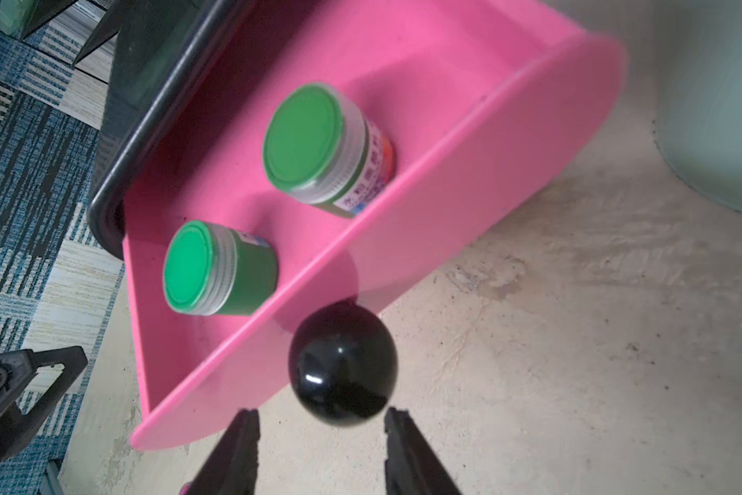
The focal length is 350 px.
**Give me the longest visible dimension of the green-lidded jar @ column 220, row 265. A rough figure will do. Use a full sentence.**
The longest measurement of the green-lidded jar @ column 220, row 265 is around 45 mm.

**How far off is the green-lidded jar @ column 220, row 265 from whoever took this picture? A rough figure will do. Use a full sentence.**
The estimated depth of the green-lidded jar @ column 220, row 265 from the camera is 127 mm.

